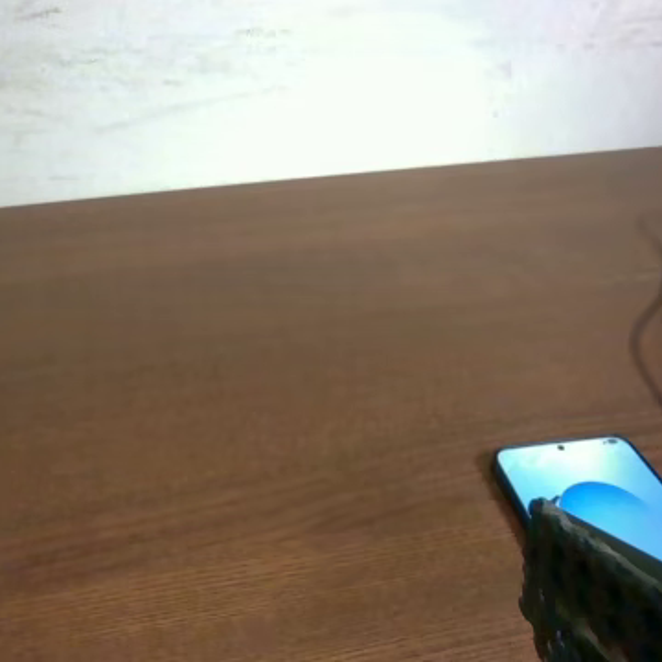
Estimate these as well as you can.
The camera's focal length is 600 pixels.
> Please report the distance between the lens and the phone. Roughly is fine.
roughly 0.30 meters
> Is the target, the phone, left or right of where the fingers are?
right
